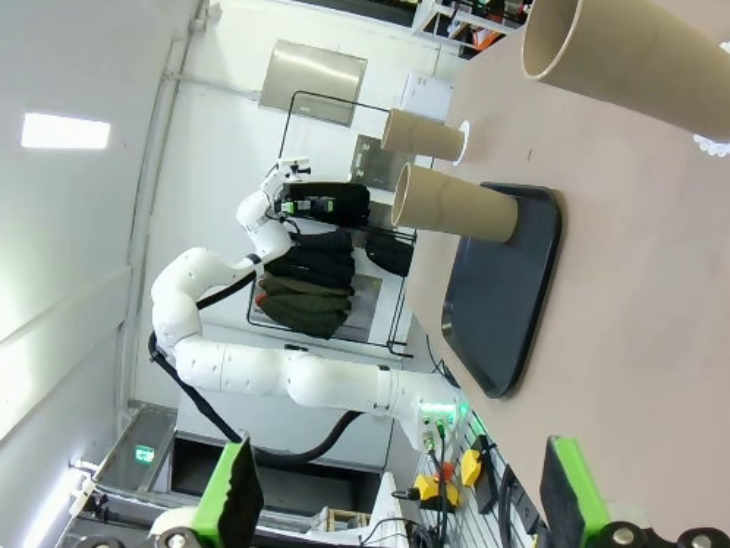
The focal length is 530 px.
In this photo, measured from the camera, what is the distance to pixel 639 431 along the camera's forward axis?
35.9 cm

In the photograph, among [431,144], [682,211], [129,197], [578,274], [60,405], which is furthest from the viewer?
[129,197]

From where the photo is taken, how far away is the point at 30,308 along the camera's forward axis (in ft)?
8.684

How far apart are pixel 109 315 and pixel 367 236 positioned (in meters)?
2.207

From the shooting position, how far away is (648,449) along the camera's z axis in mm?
343

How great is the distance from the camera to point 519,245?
65.9 cm

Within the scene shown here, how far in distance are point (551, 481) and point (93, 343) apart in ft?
13.468

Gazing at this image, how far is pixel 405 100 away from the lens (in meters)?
4.160

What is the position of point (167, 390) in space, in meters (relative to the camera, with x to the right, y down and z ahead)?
(-1.849, 1.066, 4.657)

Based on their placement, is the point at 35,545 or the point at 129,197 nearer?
the point at 35,545

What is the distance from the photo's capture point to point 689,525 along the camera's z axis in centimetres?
27.6

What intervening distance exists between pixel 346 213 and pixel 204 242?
4.023 ft

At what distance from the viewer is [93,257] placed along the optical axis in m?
3.383

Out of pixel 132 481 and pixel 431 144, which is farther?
pixel 132 481

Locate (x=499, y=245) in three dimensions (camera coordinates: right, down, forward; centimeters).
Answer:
(19.0, -4.2, 73.9)

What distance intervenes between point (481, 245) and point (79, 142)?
9.449ft

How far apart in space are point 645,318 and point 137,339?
15.511ft

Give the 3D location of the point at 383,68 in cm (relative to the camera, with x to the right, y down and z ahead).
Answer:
(14.1, -172.7, 423.6)

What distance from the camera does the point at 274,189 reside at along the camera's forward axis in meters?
1.267

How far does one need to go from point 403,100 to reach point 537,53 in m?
4.036

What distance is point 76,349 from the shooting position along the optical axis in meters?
3.335

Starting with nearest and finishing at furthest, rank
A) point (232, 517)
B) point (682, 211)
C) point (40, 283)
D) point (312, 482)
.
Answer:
point (232, 517) < point (682, 211) < point (40, 283) < point (312, 482)

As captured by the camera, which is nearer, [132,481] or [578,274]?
[578,274]
